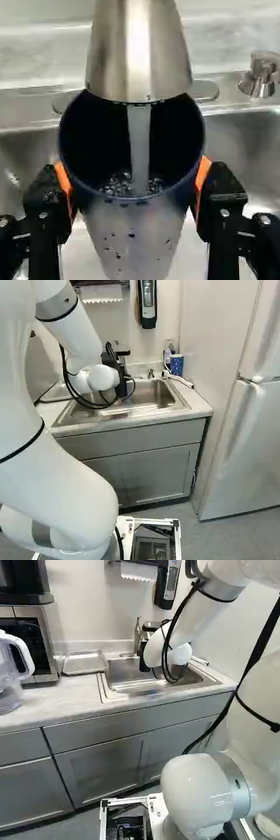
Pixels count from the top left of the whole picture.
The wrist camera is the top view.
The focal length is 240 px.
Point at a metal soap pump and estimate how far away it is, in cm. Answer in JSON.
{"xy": [263, 76], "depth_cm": 35.8}
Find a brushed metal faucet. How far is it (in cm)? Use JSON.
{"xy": [137, 46], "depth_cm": 10.4}
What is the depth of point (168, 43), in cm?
10.8
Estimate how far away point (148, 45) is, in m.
0.104
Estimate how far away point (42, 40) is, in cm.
39.6
